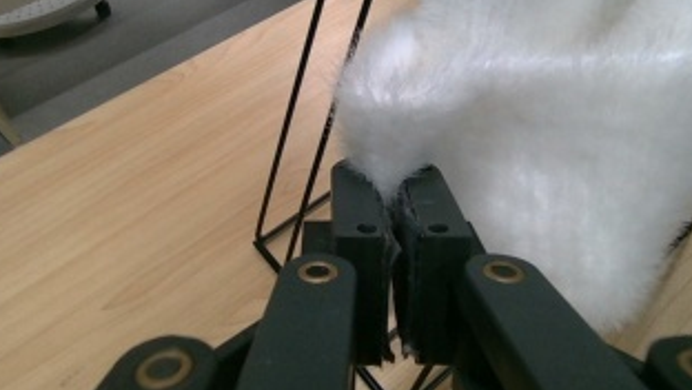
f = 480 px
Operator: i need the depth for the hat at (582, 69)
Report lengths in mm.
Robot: 88 mm
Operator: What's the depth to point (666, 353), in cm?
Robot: 5.7 cm
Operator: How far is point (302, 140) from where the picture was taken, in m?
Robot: 0.345 m
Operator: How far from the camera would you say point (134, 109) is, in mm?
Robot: 384 mm
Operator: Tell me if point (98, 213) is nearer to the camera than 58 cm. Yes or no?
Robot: yes
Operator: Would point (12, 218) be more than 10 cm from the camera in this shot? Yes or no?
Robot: yes
